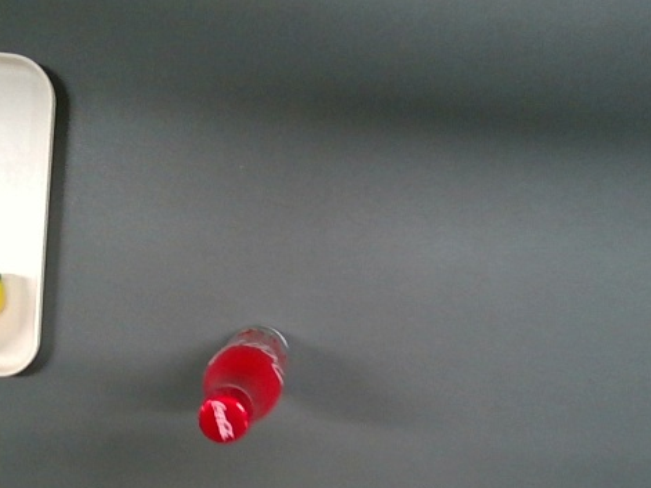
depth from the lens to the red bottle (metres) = 0.304
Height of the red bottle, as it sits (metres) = 0.184
